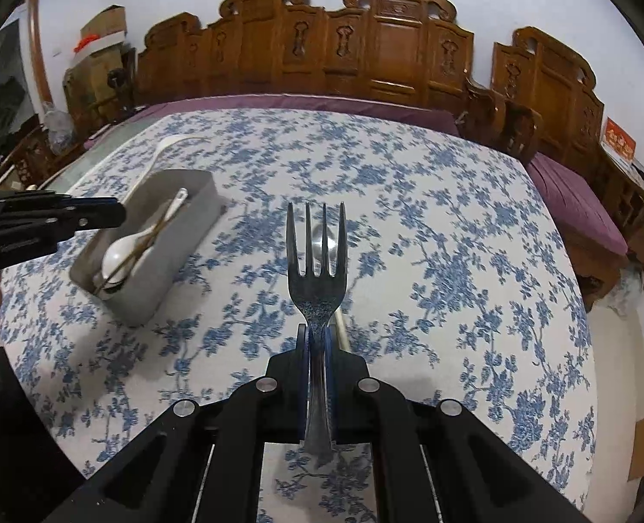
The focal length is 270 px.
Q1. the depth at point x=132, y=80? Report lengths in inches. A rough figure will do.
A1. about 48 in

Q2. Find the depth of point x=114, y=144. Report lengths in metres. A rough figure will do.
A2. about 0.59 m

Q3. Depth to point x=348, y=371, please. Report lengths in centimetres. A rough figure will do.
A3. about 9 cm

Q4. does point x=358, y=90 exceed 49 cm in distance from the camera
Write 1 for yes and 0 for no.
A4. 1

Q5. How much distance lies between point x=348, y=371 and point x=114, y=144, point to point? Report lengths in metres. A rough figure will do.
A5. about 0.94 m

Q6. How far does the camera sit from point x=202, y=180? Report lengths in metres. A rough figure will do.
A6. about 0.32 m

